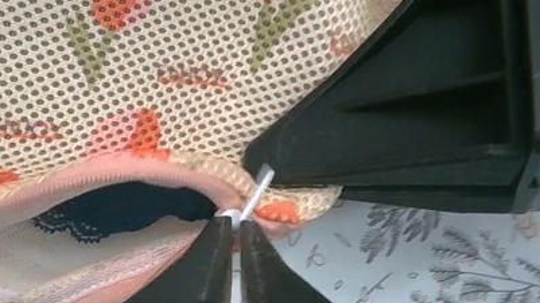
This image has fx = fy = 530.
If arms enter from the left and right edges of the photo and the nearer arm always does the grasp, should the right arm take the laundry bag at (89,15)?
Answer:
no
Which edge of the image, left or right, is the dark navy bra at (109,206) closer to than the gripper is?
Answer:
left
A hand reaching in from which edge of the photo is less likely to knock the laundry bag at (89,15), right or left?
Answer:
right
